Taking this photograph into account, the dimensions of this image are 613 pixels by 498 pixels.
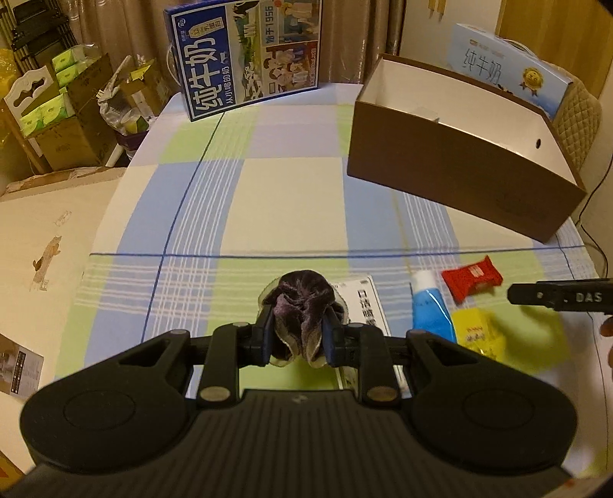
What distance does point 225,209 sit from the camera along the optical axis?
0.361 m

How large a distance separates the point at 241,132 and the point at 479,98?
45.0 cm

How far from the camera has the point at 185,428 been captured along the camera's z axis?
47mm

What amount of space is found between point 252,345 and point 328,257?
226 mm

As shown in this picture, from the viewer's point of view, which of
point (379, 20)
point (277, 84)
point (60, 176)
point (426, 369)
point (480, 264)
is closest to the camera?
point (426, 369)

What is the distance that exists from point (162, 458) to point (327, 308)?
108 mm

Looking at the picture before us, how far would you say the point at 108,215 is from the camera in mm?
357

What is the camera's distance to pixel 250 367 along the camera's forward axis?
247 millimetres

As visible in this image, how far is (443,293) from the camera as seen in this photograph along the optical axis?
0.953 feet

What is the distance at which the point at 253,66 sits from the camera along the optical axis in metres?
0.455

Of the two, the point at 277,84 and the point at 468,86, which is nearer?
the point at 468,86

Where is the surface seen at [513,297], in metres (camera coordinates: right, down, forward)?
(0.189, 0.048, 0.197)

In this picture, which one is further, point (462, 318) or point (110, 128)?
point (110, 128)

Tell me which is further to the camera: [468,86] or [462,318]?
[468,86]

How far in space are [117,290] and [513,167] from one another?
50.1 centimetres

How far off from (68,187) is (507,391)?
124.2 centimetres

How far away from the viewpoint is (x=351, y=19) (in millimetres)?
1069

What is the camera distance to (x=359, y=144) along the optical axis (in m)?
0.344

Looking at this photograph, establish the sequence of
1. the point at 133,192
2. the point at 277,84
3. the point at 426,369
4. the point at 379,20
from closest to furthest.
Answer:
1. the point at 426,369
2. the point at 133,192
3. the point at 277,84
4. the point at 379,20

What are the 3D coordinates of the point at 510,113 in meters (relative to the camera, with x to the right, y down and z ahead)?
(0.407, -0.250, 0.396)

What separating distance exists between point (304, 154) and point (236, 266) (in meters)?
0.212

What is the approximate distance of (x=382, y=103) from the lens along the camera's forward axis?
1.691 feet

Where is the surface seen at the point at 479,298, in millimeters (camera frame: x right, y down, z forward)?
(210, 66, 283)
